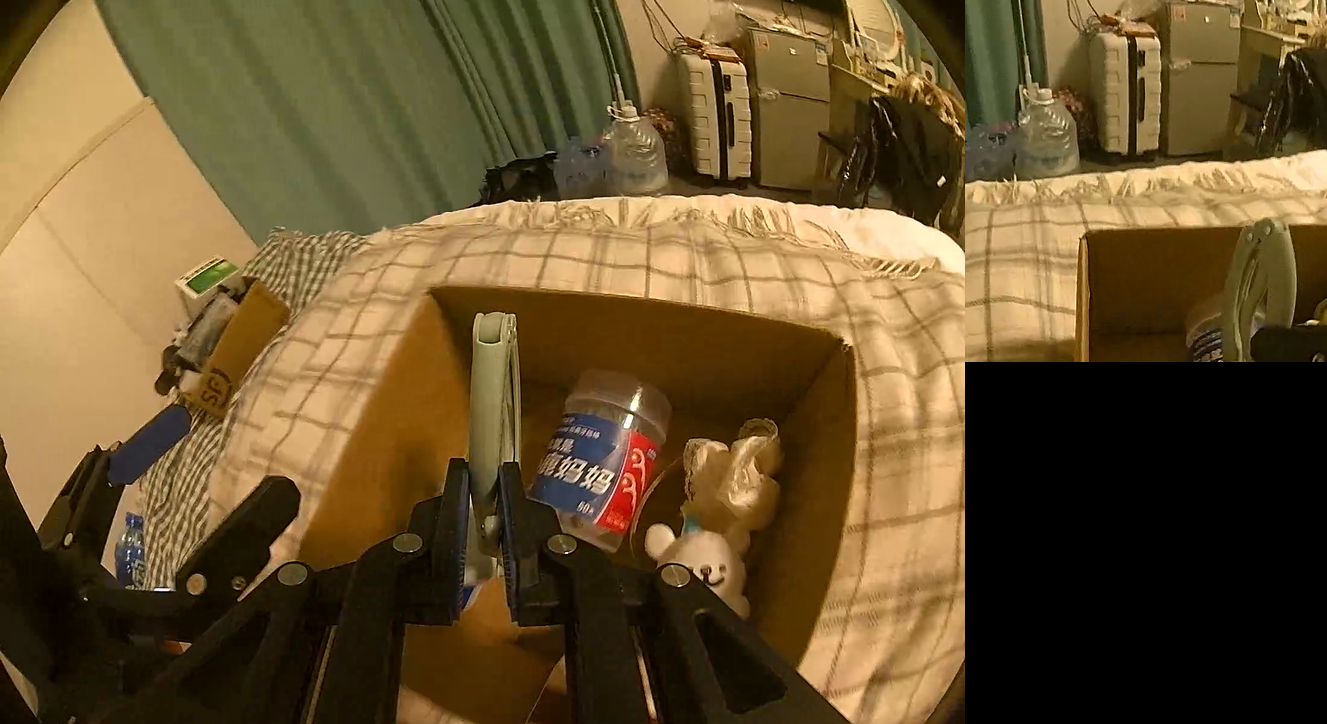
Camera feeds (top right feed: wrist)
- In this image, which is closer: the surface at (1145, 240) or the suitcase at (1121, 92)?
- the surface at (1145, 240)
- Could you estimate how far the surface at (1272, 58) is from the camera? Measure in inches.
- 79.8 inches
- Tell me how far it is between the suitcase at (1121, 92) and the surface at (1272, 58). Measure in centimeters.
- 87.1 centimeters
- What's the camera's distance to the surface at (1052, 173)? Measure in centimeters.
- 162.3 centimeters
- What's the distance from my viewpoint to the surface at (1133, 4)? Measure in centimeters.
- 197.0 centimeters
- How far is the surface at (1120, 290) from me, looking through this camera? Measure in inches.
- 9.8 inches
